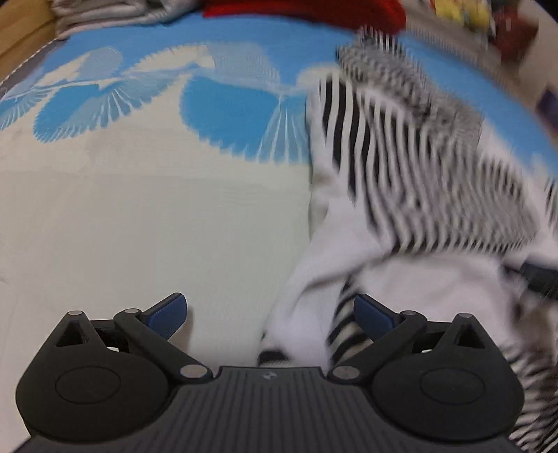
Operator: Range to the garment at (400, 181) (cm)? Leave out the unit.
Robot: 24.1
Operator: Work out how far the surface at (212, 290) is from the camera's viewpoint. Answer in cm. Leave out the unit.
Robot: 18.6
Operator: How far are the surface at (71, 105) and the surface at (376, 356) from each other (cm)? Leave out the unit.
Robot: 48.9
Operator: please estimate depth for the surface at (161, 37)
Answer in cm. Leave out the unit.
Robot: 43.7
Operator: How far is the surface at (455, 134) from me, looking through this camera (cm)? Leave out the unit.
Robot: 32.7
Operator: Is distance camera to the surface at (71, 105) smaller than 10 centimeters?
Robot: no
